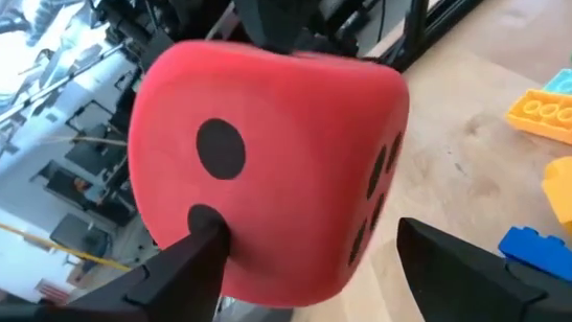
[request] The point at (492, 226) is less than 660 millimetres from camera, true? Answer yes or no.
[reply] Yes
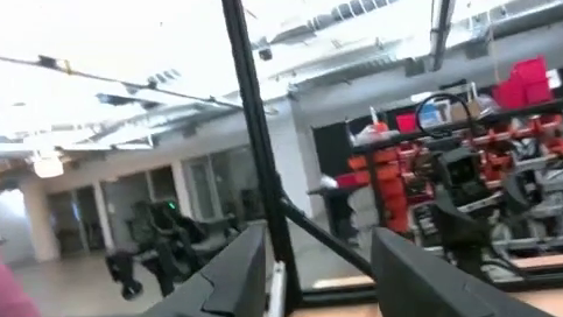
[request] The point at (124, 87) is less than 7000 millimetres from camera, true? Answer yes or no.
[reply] Yes
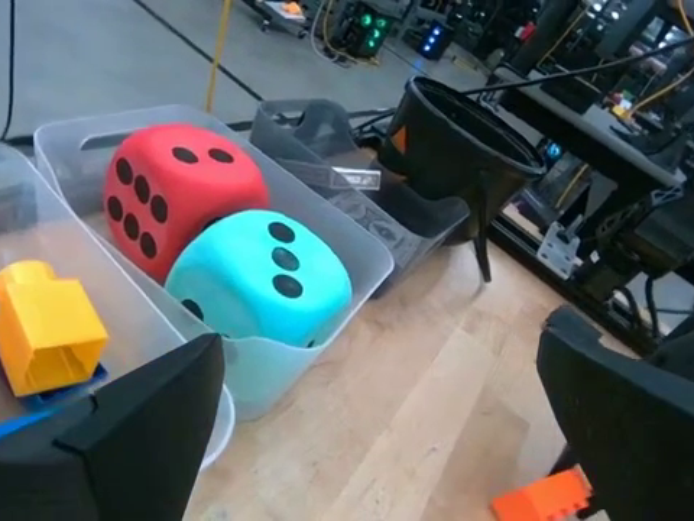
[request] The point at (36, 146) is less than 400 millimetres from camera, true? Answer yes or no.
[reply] Yes
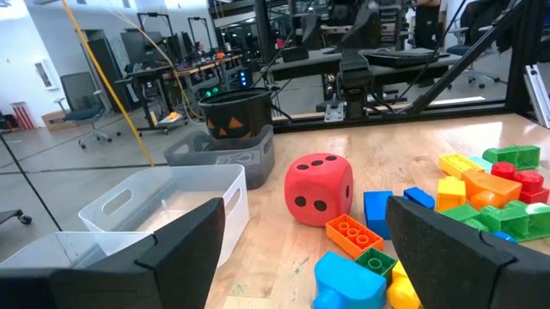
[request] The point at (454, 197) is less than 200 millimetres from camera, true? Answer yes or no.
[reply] No
